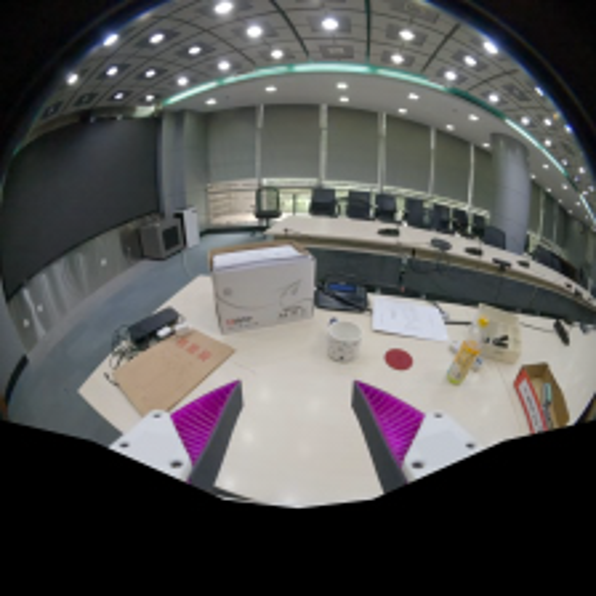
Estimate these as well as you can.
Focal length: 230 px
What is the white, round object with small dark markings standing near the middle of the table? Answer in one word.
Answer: Mug
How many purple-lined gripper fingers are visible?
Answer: There are two purple-lined gripper fingers.
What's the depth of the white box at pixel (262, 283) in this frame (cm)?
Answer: approx. 68.0 centimeters
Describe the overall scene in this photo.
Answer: A robot gripper is held over a pale table in a large meeting room, seen through a fisheye lens. The table holds various items, including a cardboard box, papers, a brown envelope and a drink bottle. Behind it are long tables with black chairs, tall covered windows and a ceiling full of lights.
